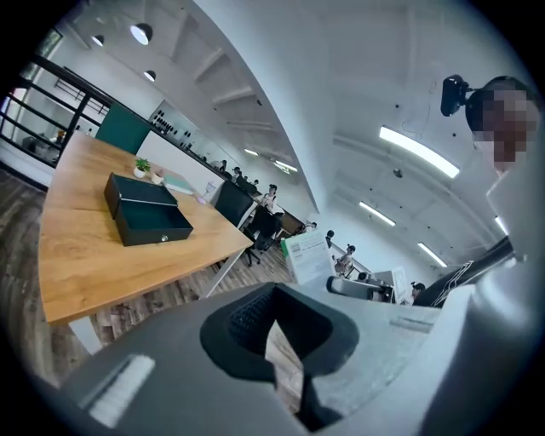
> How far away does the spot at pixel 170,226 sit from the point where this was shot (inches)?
16.2 inches.
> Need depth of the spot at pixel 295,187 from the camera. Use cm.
511.5 centimeters.
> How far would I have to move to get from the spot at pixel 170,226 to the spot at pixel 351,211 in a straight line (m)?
5.051 meters.
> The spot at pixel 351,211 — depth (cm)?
428.9 centimeters.
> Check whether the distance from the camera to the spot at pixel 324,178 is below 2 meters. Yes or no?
No.
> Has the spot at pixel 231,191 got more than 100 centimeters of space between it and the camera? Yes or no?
Yes.
